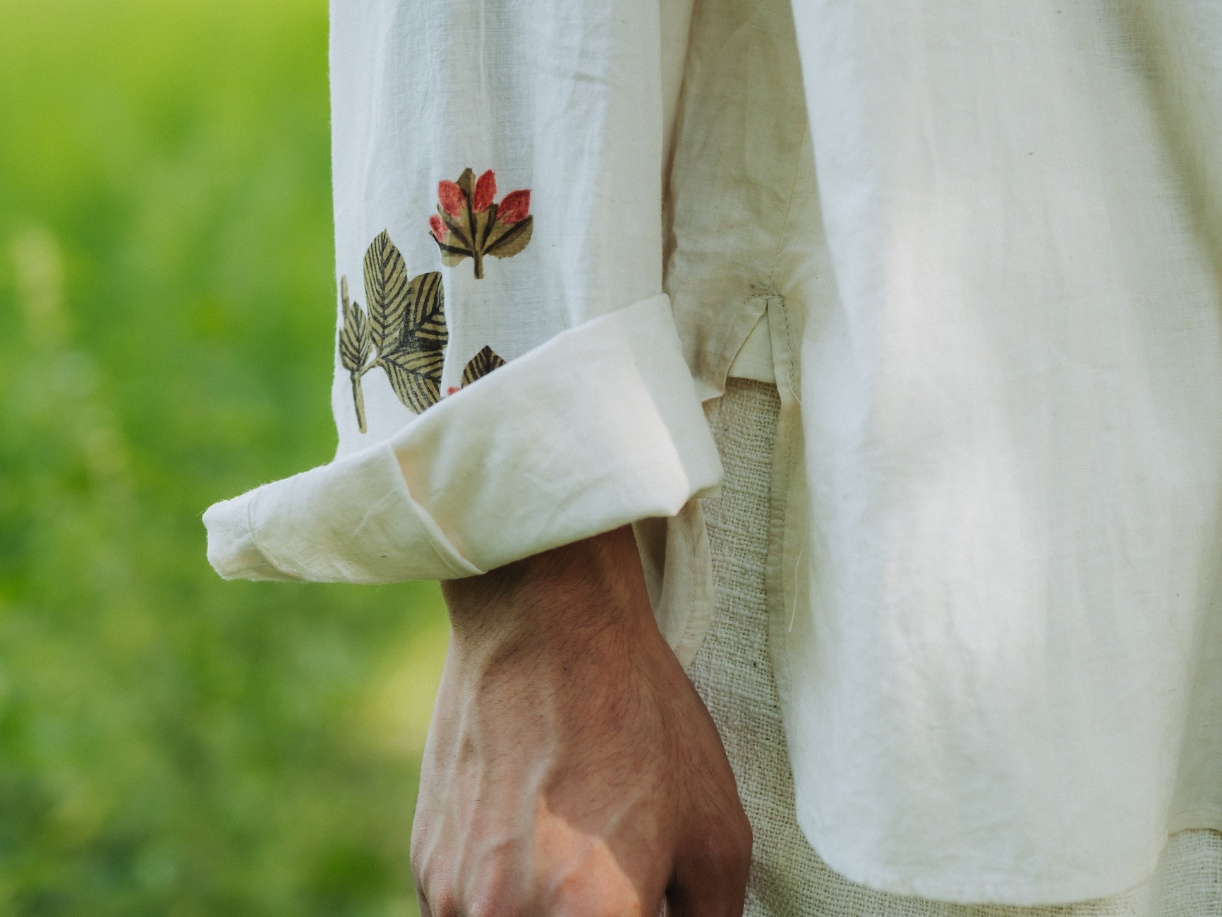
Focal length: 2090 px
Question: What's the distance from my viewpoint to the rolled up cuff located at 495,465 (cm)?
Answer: Around 61.1 cm

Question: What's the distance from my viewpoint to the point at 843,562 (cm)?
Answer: Around 62.2 cm

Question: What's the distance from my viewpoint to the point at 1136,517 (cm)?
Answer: Around 63.0 cm

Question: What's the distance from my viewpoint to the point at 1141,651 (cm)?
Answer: Around 63.0 cm

